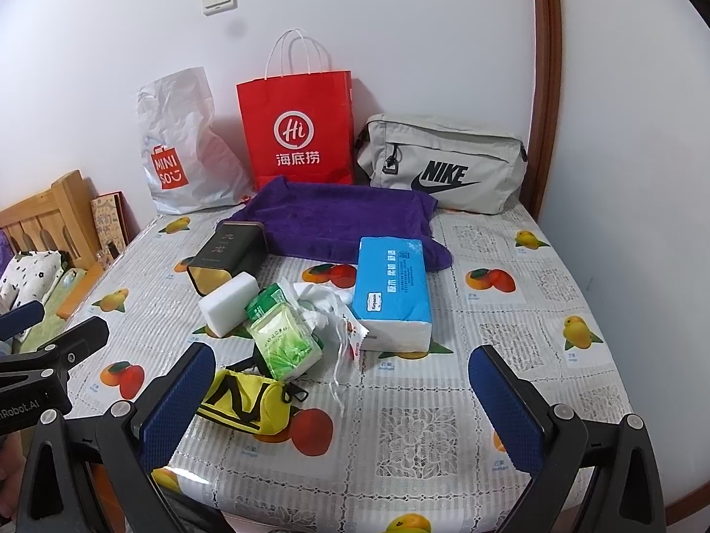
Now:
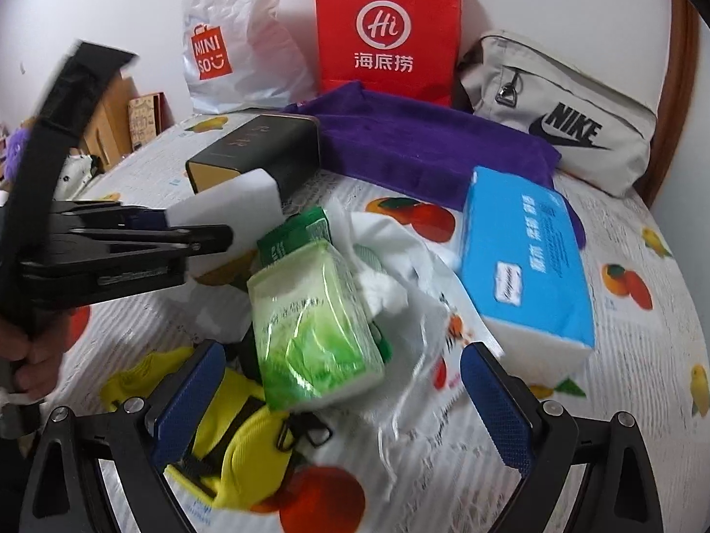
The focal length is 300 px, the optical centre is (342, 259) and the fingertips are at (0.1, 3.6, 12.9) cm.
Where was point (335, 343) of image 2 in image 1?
[298, 343]
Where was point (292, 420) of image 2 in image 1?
[286, 387]
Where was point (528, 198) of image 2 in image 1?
[392, 251]
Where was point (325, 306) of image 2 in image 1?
[290, 329]
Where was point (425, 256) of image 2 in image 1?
[334, 298]
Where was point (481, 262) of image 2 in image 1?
[360, 295]
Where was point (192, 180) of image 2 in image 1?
[192, 278]
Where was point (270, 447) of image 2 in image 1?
[280, 400]
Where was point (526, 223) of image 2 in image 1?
[387, 267]
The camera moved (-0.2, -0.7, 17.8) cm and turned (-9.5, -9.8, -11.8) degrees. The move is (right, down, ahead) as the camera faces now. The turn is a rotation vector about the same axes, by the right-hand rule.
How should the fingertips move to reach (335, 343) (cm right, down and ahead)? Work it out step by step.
Same point in image 1: (298, 343)
Lens distortion: small
Corrected for the turn = (298, 343) rotated by (9.5, 9.8, 11.8) degrees = (339, 286)
Shift in y = 286 − 343 = -57 px
Pixels from centre = 286 − 259 = 27 px
Depth = (focal length × move down − pixels from centre × move ahead) / shift = (300 × (-0.7) − 27 × 17.8) / (-57) = (-210 − 480.6) / (-57) = -690.6 / (-57) = 12.1 cm
Right of the camera = (x − centre x) × depth / focal length = (335 − 342) × 12.1 / 300 = -0.3 cm
Down from the camera = (y − centre y) × depth / focal length = (343 − 259) × 12.1 / 300 = 3.4 cm
Offset = (right, down, depth) − fingertips = (-0.3, 3.4, 12.1) − (0.1, 3.6, 12.9) = (-0.4, -0.2, -0.8) cm
Is that point where the fingertips would close? yes
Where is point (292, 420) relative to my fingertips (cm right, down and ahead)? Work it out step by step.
Same point in image 1: (286, 387)
Lens distortion: significant, but it mostly cancels in the depth
Corrected for the turn = (286, 387) rotated by (9.5, 9.8, 11.8) degrees = (321, 322)
Shift in y = 322 − 420 = -98 px
Pixels from centre = 322 − 259 = 63 px
Depth = (focal length × move down − pixels from centre × move ahead) / shift = (300 × (-0.7) − 63 × 17.8) / (-98) = (-210 − 1121.4) / (-98) = -1331.4 / (-98) = 13.6 cm
Right of the camera ≈ -2.6 cm
Down from the camera ≈ 8.2 cm
Offset = (right, down, depth) − fingertips = (-2.6, 8.2, 13.6) − (0.1, 3.6, 12.9) = (-2.7, 4.6, 0.7) cm
Is that point where the fingertips would close? no
